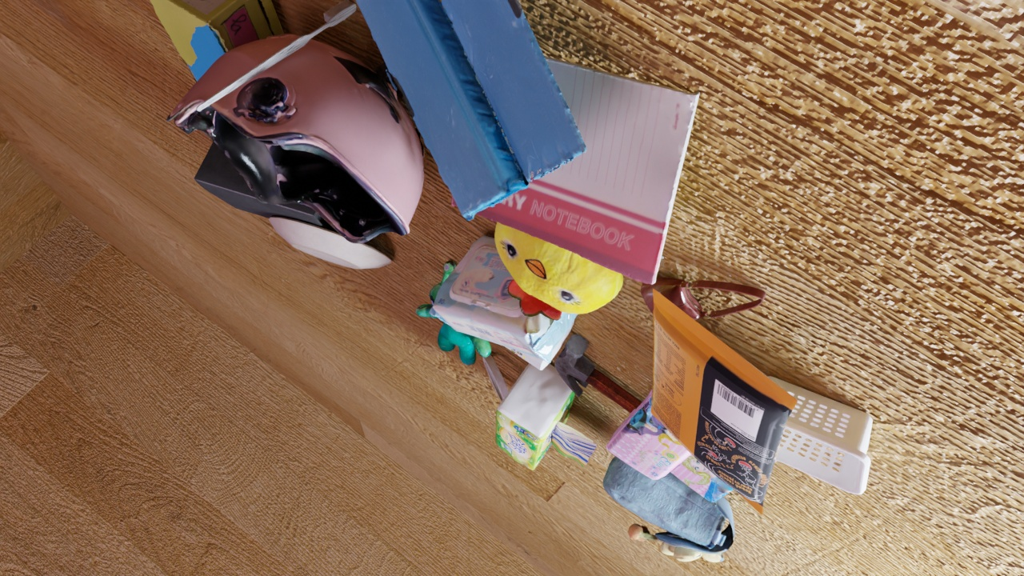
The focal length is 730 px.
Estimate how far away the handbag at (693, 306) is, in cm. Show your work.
Edge pixels: (640, 290), (763, 299)
Physical size ≈ 11.3 cm
Size in the image = √((763 - 640)² + (299 - 290)²) = 123 px
Distance from the camera = focal length · physical size / size in the image = 730 · 11.3 / 123 = 67.1 cm
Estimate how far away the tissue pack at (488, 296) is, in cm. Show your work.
Edge pixels: (451, 270), (560, 350)
Physical size ≈ 14.9 cm
Size in the image = √((560 - 451)² + (350 - 270)²) = 135 px
Distance from the camera = focal length · physical size / size in the image = 730 · 14.9 / 135 = 80.6 cm
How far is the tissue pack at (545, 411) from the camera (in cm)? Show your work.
Edge pixels: (530, 365), (531, 470)
Physical size ≈ 15.6 cm
Size in the image = √((531 - 530)² + (470 - 365)²) = 105 px
Distance from the camera = focal length · physical size / size in the image = 730 · 15.6 / 105 = 108.5 cm
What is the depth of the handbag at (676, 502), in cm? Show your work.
Edge pixels: (603, 480), (733, 541)
Physical size ≈ 19.9 cm
Size in the image = √((733 - 603)² + (541 - 480)²) = 144 px
Distance from the camera = focal length · physical size / size in the image = 730 · 19.9 / 144 = 100.9 cm
